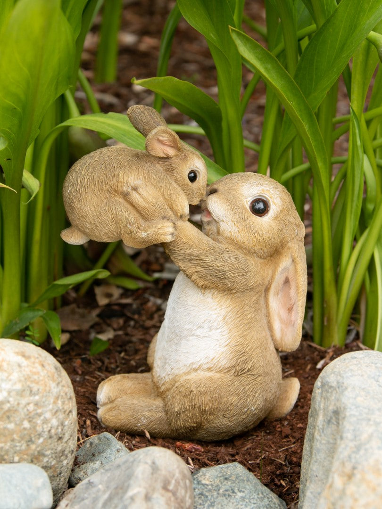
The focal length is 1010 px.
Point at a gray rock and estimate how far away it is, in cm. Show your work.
Pixel: (95, 456)
Opposite edges: (69, 478), (116, 439)
Size in the image = sqrt((116 - 69)^2 + (478 - 439)^2) = 61 px
Actual size: about 4.5 cm
Distance = focal length * actual size / size in the image = 1010 * 4.5 / 61 = 74.5 cm
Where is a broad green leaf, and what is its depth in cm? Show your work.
Pixel: (125, 134)
Opposite edges: (65, 120), (225, 172)
Size in the image = sqrt((225 - 65)^2 + (172 - 120)^2) = 168 px
Actual size: about 13.4 cm
Distance = focal length * actual size / size in the image = 1010 * 13.4 / 168 = 80.6 cm
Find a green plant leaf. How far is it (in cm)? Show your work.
Pixel: (288, 102)
Opposite edges: (233, 29), (328, 201)
Size in the image = sqrt((328 - 233)^2 + (201 - 29)^2) = 196 px
Actual size: about 14.8 cm
Distance = focal length * actual size / size in the image = 1010 * 14.8 / 196 = 76.3 cm
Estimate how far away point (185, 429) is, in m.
0.767
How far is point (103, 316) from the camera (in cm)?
98.9
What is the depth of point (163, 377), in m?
0.769
